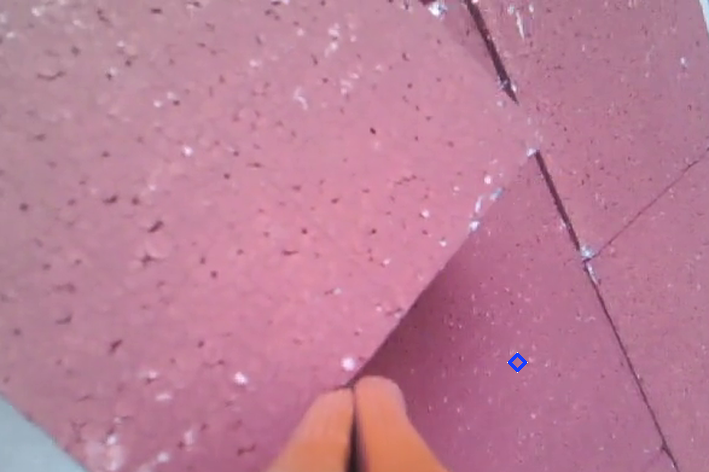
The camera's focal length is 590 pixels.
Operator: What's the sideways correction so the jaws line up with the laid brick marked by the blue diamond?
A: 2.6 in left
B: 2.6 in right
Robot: B
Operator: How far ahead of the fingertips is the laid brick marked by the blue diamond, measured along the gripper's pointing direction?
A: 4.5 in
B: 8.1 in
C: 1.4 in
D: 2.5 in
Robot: A
